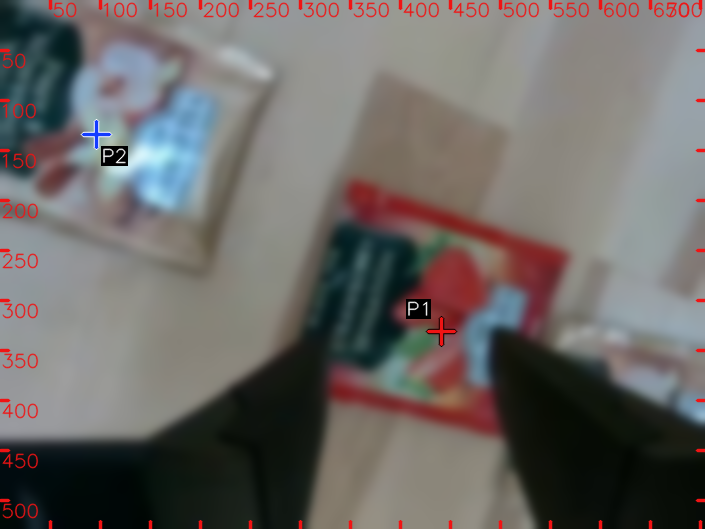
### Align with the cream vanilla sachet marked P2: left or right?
Left

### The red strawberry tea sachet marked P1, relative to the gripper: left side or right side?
Right

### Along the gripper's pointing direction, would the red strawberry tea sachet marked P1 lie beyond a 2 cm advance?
Yes

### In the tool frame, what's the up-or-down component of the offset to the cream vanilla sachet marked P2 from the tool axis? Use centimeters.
4.6 cm up

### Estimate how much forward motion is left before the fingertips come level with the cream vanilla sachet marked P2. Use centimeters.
3.3 cm

